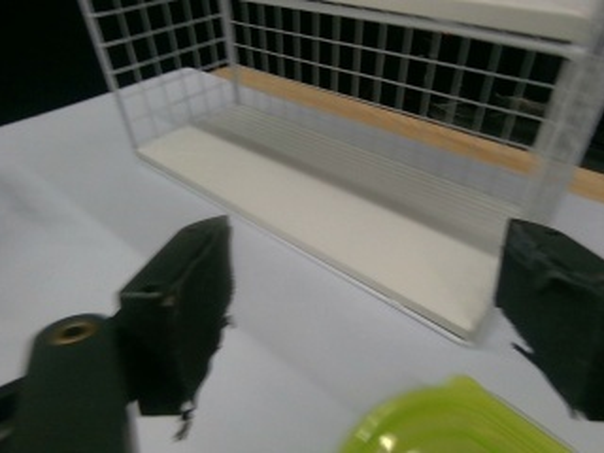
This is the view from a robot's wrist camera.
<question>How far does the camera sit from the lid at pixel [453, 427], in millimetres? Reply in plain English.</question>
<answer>The lid at pixel [453, 427] sits 225 millimetres from the camera.</answer>
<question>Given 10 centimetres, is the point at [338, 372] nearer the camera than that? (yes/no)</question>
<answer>no</answer>
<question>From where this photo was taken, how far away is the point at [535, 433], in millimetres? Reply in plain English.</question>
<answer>In this image, the depth of the point at [535, 433] is roughly 220 millimetres.</answer>
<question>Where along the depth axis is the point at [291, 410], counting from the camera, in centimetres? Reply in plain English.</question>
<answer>The range from the camera to the point at [291, 410] is 24.0 centimetres.</answer>
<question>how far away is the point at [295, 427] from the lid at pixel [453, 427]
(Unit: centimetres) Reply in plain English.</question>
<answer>The vector from the lid at pixel [453, 427] to the point at [295, 427] has a length of 8.9 centimetres.</answer>
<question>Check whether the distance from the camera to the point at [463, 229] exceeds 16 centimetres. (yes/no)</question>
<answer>yes</answer>
